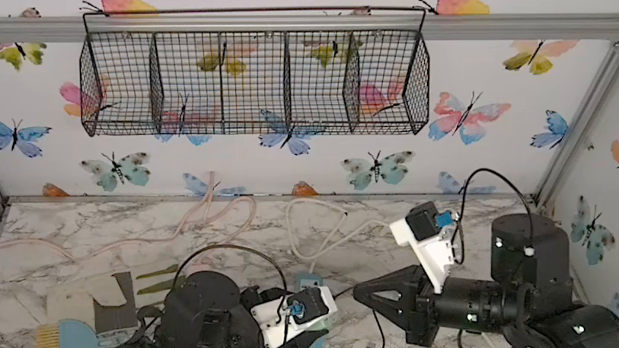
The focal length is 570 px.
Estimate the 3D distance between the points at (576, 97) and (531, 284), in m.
0.719
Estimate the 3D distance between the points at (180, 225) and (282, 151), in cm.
26.2
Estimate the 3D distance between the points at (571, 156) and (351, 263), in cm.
49.7
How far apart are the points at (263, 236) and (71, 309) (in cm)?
40.3
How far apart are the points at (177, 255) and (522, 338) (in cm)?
72.3
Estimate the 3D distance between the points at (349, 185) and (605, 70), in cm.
50.6
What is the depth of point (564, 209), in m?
1.216
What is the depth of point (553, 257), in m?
0.540
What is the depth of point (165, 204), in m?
1.242
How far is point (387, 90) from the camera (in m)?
1.028
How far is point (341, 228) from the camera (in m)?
1.177
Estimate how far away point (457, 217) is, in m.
0.598
